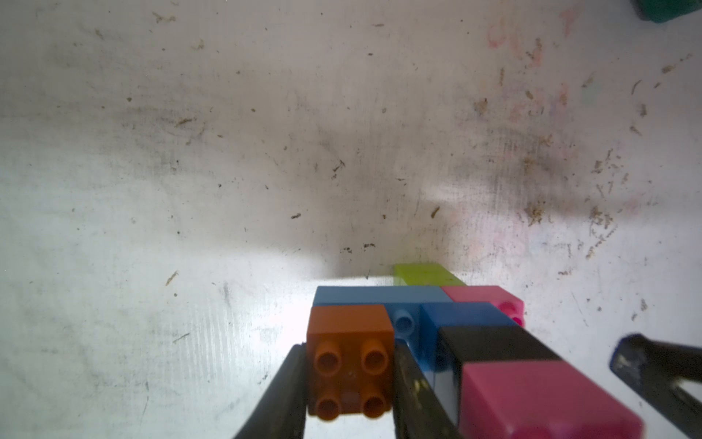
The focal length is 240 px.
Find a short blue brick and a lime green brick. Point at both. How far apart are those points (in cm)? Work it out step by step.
Short blue brick: at (406, 307), depth ~ 11.6 cm
Lime green brick: at (415, 275), depth ~ 15.4 cm
Offset across the image ~ 1.6 cm
Depth offset = 15.4 - 11.6 = 3.8 cm
Total distance = sqrt(offset across the image**2 + depth offset**2) = sqrt(1.6**2 + 3.8**2) = 4.1 cm
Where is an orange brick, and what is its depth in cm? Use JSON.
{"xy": [349, 331], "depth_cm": 8.7}
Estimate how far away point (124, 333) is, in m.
0.154
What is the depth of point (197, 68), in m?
0.142
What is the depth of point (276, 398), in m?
0.067
